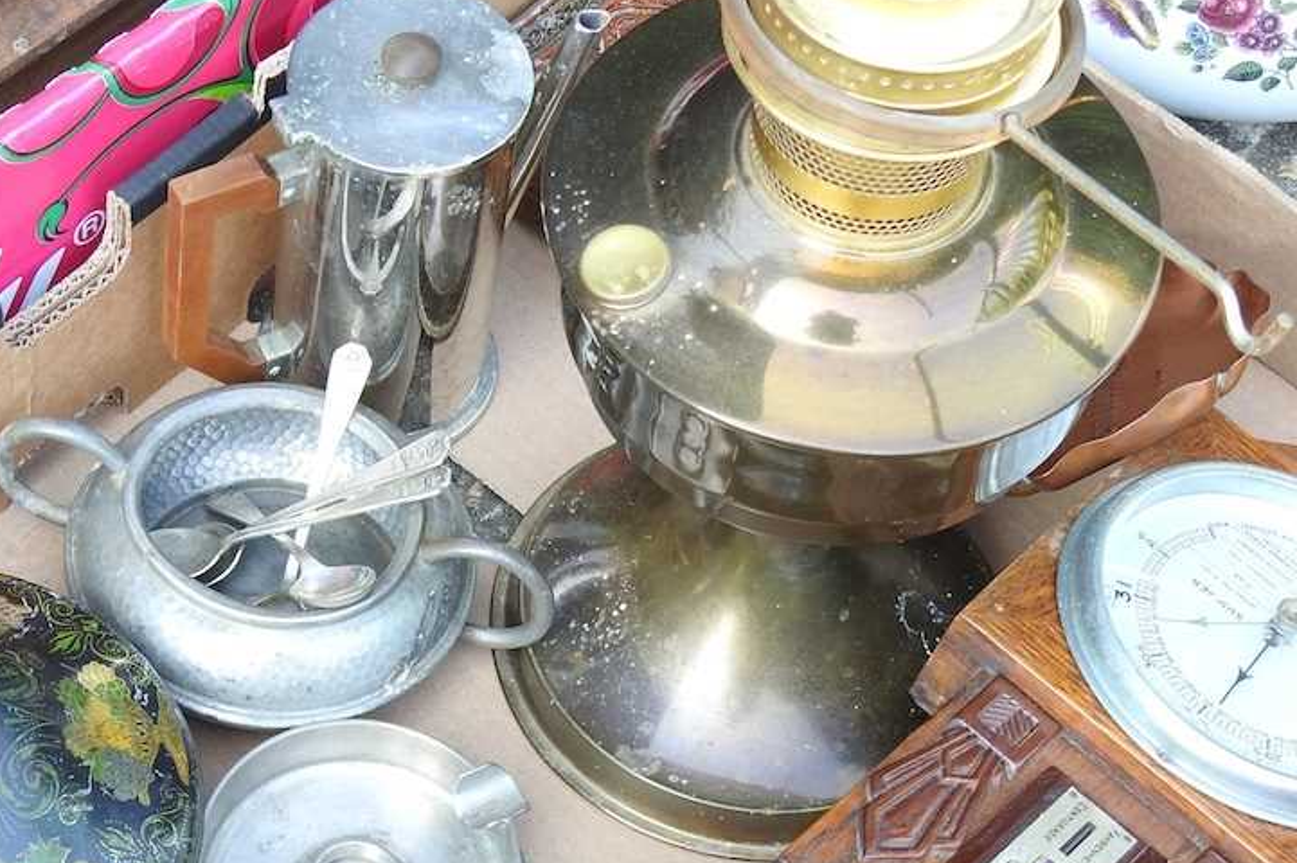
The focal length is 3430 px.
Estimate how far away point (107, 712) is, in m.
1.228
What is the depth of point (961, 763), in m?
1.173
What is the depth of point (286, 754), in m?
1.305
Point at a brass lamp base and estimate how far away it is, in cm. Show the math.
Position in the image: (720, 657)
Endpoints: (500, 621), (914, 675)
Apparent size = sqrt((914 - 500)^2 + (675 - 621)^2) = 418 px
Real size ≈ 15.9 cm
Depth = focal length * real size / apparent size = 3430 * 15.9 / 418 = 130.5 cm
